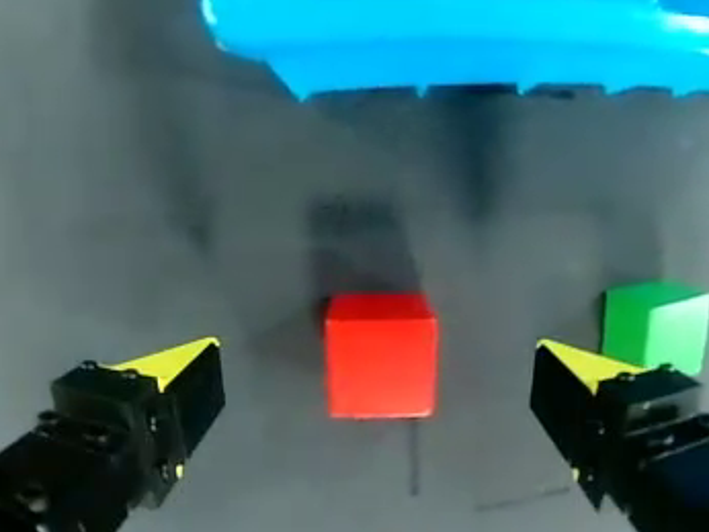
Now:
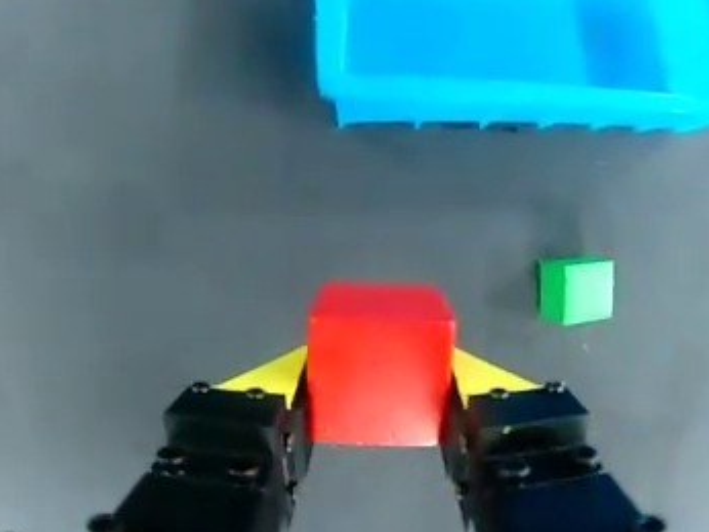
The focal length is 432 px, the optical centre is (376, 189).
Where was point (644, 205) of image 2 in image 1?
out of view
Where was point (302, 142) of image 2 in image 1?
[250, 135]
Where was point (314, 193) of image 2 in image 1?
[271, 211]
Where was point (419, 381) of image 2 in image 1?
moved
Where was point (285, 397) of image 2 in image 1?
on the gripper
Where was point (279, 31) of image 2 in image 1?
out of view
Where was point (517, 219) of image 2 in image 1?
[576, 235]
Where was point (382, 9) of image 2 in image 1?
out of view
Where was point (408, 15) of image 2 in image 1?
out of view
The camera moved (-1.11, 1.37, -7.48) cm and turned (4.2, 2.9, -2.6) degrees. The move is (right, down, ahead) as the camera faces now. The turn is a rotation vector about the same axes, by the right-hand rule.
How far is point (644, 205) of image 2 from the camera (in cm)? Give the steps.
Match in image 1: out of view, so can't triangulate
Depth by eye ≈ 22.2 cm
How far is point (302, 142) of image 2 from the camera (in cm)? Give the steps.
Match in image 1: (250, 135)
Lens distortion: small
With the camera's turn undone = (250, 135) rotated by (-4.2, -2.9, 2.6) degrees = (229, 160)
Disparity in x = 229 − 302 = -73 px
Pixels from centre = 229 − 376 = -147 px
Depth = (focal length × move right − pixels from centre × move ahead) / disparity = (432 × (-1.11) − (-147) × (-7.48)) / (-73) = (-479.52 − 1099.56) / (-73) = -1579.08 / (-73) = 21.6 cm
